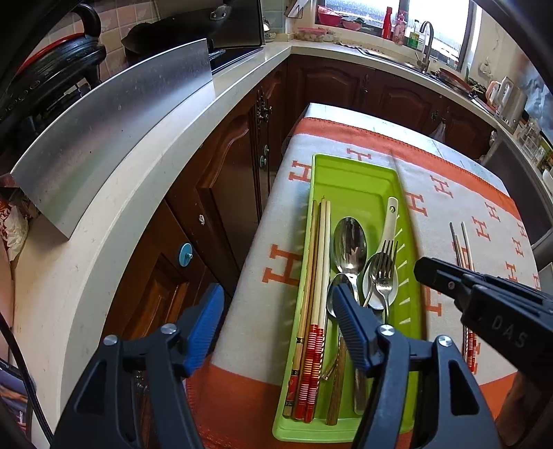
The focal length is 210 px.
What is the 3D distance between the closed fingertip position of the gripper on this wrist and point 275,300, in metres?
0.076

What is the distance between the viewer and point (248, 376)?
161mm

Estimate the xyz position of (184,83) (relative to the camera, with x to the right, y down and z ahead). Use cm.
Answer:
(-13.4, -22.3, 23.4)

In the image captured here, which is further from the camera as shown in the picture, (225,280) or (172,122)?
(225,280)

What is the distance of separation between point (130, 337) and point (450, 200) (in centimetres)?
53.2

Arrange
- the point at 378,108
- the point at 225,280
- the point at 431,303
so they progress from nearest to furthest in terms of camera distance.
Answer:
the point at 431,303 → the point at 225,280 → the point at 378,108

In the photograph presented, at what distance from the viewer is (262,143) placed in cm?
59.7

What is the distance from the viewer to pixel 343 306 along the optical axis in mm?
98

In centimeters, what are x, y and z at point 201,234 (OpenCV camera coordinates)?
(-12.5, 0.1, 34.5)

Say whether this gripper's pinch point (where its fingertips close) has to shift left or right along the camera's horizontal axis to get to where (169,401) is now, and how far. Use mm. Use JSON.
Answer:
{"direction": "left", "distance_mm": 30}

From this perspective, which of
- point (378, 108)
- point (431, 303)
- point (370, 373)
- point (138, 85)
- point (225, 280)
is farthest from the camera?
point (378, 108)

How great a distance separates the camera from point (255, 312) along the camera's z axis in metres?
0.194

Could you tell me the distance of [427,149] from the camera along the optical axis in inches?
14.68

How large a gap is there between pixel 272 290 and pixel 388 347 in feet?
0.494

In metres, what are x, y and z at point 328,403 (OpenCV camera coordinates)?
(0.048, 0.152, 0.141)

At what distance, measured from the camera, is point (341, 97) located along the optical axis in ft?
2.451

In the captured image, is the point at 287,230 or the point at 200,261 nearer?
the point at 287,230

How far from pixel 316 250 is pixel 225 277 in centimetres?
34.6

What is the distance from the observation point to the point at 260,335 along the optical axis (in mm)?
182

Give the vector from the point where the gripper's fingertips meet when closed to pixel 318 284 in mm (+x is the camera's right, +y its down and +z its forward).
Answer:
(42, 13, 66)

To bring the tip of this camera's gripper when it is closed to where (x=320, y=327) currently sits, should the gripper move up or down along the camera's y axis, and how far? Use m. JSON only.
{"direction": "down", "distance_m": 0.049}

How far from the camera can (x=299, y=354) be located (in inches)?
6.46

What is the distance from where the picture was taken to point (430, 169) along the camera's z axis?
32.5 cm

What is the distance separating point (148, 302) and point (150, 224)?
0.104 m

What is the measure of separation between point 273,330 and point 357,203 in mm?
190

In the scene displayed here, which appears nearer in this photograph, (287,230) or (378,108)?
(287,230)

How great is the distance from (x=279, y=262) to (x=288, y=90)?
87.1 cm
